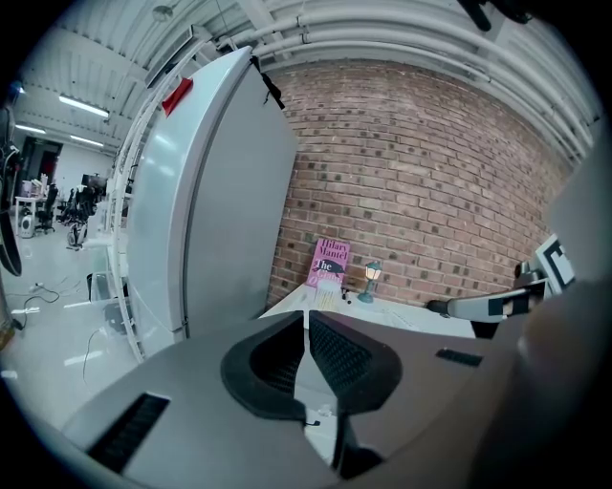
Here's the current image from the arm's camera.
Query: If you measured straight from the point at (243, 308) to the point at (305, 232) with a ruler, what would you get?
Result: 49.0 cm
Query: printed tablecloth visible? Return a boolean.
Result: false
